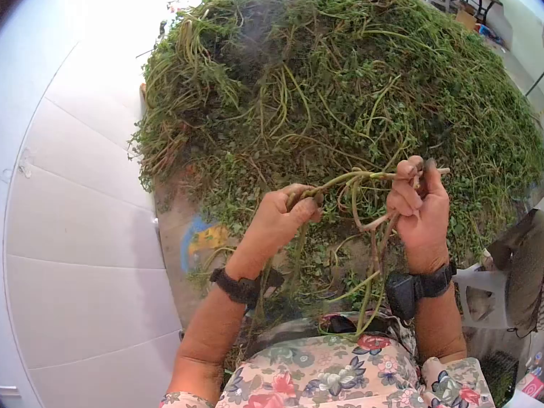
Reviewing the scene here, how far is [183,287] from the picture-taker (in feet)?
1.429

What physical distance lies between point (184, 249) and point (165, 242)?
64mm

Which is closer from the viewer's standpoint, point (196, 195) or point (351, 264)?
point (351, 264)

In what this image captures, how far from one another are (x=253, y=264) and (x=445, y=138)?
480 mm

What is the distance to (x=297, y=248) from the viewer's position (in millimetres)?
405

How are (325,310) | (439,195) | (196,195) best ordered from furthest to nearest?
(196,195), (325,310), (439,195)

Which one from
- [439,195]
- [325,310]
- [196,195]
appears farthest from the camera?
[196,195]

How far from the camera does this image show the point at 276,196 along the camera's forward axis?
0.280 meters

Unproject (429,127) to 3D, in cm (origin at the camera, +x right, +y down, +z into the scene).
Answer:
(35.7, -18.2, 38.7)

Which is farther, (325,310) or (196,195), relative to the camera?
(196,195)

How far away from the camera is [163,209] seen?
50.2cm

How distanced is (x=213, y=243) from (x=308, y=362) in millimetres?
306

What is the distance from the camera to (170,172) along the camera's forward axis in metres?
0.523

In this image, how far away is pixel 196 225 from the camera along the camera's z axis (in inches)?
18.53

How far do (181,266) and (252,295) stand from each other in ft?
0.825

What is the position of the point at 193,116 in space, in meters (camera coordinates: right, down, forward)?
(-0.186, -0.208, 0.471)

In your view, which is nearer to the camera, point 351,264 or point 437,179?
point 437,179

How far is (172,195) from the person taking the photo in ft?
1.665

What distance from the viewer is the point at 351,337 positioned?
23.4 cm

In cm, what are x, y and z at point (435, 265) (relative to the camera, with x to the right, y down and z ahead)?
(19.8, 7.3, 20.5)

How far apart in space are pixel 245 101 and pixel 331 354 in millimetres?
496

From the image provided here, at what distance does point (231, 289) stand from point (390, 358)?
0.215 metres

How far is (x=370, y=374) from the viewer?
0.529 ft
